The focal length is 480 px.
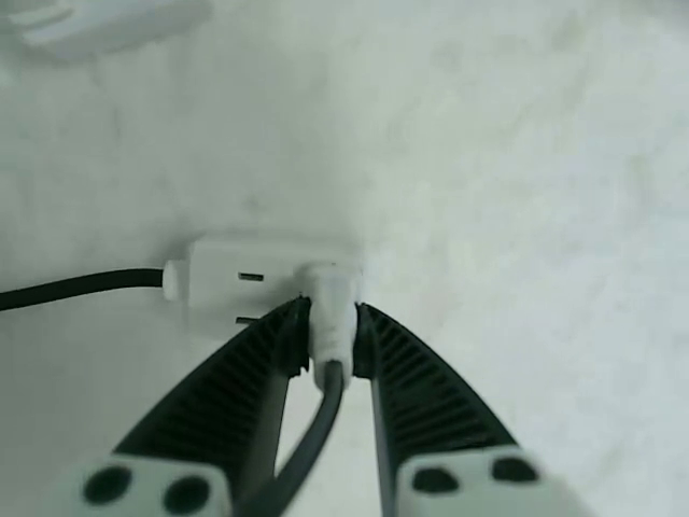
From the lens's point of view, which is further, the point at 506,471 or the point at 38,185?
the point at 38,185

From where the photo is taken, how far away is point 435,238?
0.473 feet

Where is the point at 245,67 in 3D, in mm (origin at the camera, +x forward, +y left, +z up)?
(136, 31, 53)

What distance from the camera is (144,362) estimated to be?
14.7 centimetres

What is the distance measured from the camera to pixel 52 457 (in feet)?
0.495

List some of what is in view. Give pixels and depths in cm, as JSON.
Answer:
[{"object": "white two-prong plug", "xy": [333, 308], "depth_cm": 12.4}, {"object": "white outlet socket", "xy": [242, 289], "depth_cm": 13.7}]

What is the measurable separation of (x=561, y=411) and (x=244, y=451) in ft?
0.360

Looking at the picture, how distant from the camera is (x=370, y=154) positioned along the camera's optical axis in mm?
140

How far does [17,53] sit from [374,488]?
0.543ft

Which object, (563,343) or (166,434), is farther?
(563,343)

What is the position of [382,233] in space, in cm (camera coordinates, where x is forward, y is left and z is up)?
(14.4, -0.8, 0.8)

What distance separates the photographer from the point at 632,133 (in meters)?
0.141

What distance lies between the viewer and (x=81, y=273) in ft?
0.467

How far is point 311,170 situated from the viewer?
5.52 inches

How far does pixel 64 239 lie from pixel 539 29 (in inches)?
5.83

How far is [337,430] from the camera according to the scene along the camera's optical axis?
153 millimetres

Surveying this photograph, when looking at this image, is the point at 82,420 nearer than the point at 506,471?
No
